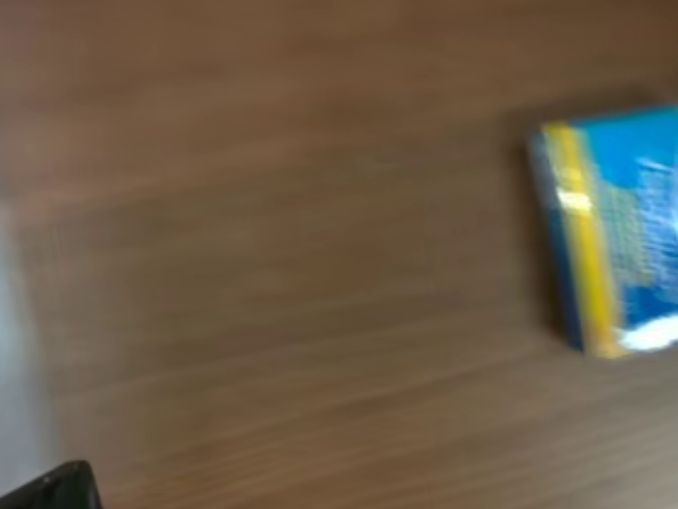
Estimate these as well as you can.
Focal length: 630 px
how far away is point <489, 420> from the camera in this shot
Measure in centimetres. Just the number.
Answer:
31.5
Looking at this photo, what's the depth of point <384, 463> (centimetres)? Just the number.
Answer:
31.4
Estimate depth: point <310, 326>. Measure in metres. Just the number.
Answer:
0.314
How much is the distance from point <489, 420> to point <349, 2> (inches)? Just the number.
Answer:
8.7
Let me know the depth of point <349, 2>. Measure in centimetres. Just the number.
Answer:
31.6
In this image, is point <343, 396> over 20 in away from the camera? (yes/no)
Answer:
No
